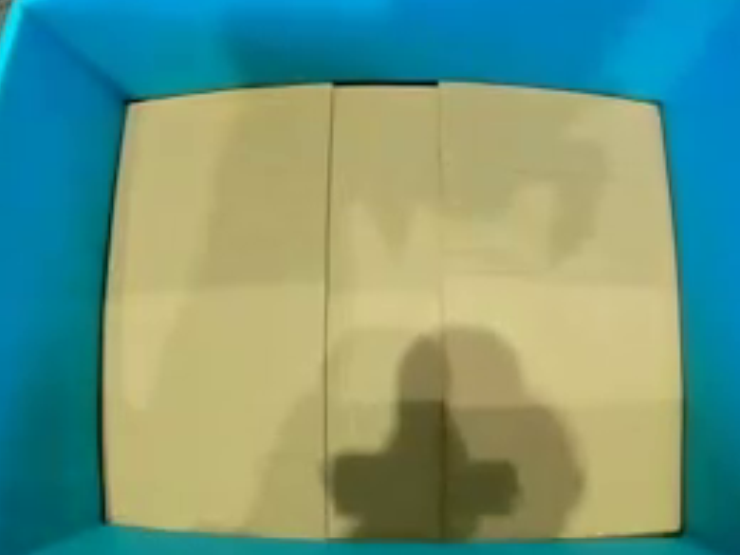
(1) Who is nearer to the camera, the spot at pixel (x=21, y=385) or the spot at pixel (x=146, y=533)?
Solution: spot at pixel (x=21, y=385)
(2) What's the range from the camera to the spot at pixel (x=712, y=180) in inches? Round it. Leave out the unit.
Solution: 11
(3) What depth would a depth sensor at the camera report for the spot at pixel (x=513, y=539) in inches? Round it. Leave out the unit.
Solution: 12
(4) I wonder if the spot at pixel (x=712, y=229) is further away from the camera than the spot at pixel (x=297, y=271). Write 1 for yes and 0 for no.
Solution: 0
